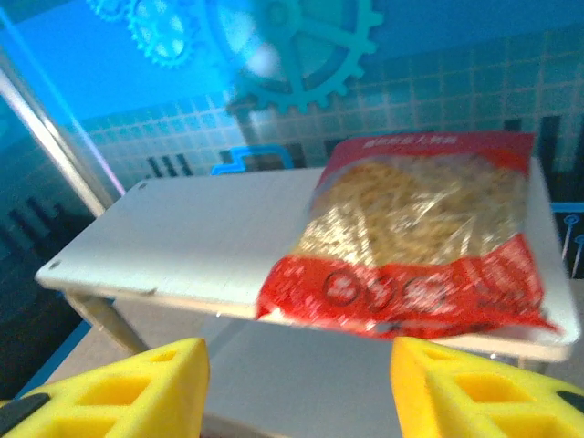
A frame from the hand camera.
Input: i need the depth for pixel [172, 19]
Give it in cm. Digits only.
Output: 55.2
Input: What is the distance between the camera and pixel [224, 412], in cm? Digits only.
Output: 51.4
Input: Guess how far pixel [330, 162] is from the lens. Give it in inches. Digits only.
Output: 13.1
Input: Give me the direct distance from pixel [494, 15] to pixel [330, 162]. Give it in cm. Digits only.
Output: 28.0
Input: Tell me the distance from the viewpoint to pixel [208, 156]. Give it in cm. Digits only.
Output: 70.8
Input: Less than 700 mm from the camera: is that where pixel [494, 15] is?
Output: Yes
